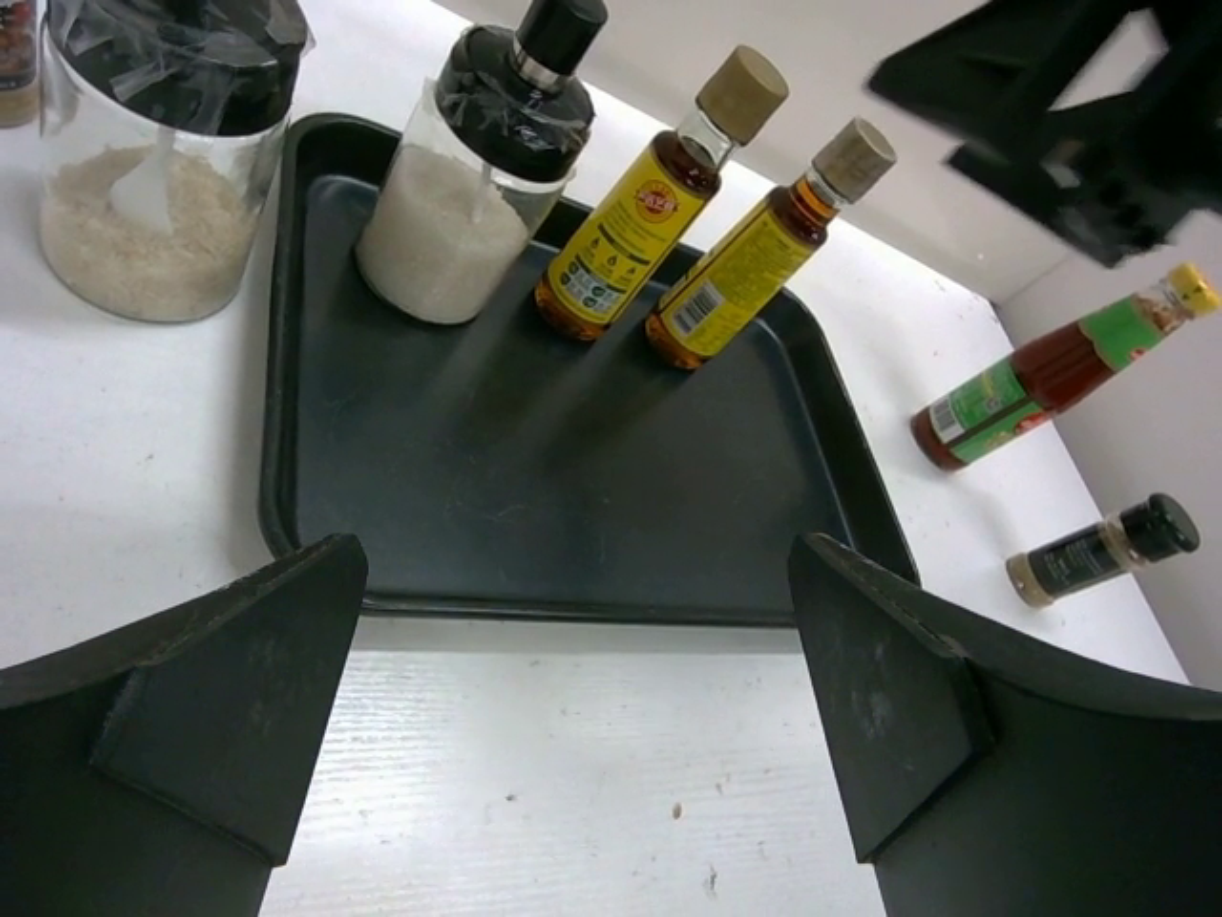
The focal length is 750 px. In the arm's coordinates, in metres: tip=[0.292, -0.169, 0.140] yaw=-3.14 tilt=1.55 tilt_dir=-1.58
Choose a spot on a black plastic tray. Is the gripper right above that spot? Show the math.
Black plastic tray: pixel (516, 469)
Going straight down, the gripper lands at: (357, 731)
Error right in the picture ≈ 0.044 m
Error up in the picture ≈ 0.120 m
Picture right, in the arm's axes = (cos(yaw), sin(yaw)) = (cos(-3.14), sin(-3.14)) = (-1.000, -0.002)
Picture up, in the arm's axes = (-sin(yaw), cos(yaw)) = (0.002, -1.000)
Move = error right × picture right + error up × picture up = 0.044 × (-1.000, -0.002) + 0.120 × (0.002, -1.000) = (-0.044, -0.120) m
Target = tip + move = (0.292, -0.169) + (-0.044, -0.120) = (0.248, -0.289) m
Distance to move = √((-0.044)² + (-0.120)²) = 0.128 m
Lined up (within 0.02 m)? 0.128 ≥ 0.02, so no
